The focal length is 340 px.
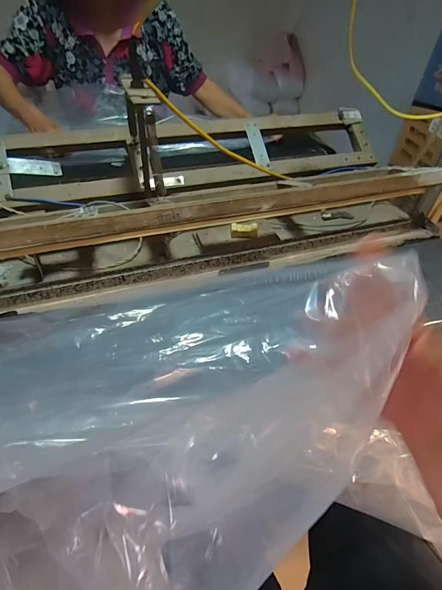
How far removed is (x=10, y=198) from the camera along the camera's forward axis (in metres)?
0.606

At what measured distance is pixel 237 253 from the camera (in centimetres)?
59.6

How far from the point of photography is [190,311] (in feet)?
1.730

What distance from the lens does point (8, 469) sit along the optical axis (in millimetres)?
346

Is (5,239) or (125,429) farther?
(5,239)

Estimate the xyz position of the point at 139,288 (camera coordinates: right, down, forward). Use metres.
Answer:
(-0.133, -0.010, 0.563)

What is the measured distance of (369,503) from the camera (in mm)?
484

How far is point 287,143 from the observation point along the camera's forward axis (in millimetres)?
983

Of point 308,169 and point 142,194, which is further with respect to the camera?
point 308,169

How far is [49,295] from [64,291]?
0.022 meters

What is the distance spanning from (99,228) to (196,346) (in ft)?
0.720

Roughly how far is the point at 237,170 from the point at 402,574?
69.2cm

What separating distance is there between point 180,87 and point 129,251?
0.699 meters

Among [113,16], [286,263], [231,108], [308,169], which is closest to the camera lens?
[286,263]

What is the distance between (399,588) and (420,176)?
0.629 m

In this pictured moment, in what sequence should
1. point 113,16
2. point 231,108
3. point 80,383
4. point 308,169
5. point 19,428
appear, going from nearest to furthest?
point 19,428 → point 80,383 → point 308,169 → point 113,16 → point 231,108

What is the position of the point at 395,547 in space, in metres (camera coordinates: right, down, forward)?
(0.222, 0.320, 0.435)

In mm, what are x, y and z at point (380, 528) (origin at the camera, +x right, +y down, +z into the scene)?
(210, 306, 450)

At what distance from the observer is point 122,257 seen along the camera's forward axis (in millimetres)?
606

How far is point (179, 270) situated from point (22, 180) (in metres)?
0.337

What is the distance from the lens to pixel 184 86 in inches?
41.09

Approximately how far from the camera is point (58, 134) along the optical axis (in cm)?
65.9

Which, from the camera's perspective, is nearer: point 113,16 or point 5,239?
point 5,239
